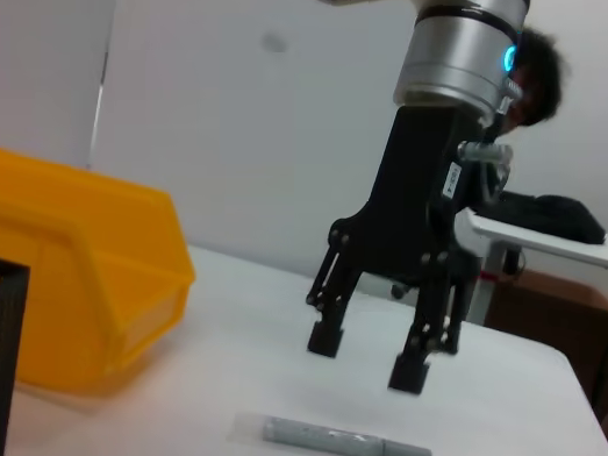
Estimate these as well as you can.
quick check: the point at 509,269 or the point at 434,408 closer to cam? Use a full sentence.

Depth-wise, of the point at 509,269 and the point at 434,408, the nearer is the point at 434,408.

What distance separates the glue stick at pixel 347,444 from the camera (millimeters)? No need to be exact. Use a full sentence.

Seen from the camera, the glue stick at pixel 347,444 lies at a depth of 460 millimetres.

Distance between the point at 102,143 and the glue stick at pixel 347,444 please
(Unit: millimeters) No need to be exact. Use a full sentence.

distance from the point at 102,143 to the glue stick at pixel 347,444 is roughly 556 millimetres

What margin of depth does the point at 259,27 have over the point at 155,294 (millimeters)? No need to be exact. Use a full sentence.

Compared with the point at 155,294, the point at 259,27 is farther from the lens by 334 millimetres.

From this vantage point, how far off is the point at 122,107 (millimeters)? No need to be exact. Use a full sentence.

Along the camera's viewing axis, the point at 122,107 is 865 millimetres out.

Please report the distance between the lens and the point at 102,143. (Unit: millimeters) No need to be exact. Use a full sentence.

From the lens, the point at 102,143 is about 876 millimetres away.

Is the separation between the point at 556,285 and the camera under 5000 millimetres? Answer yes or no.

Yes

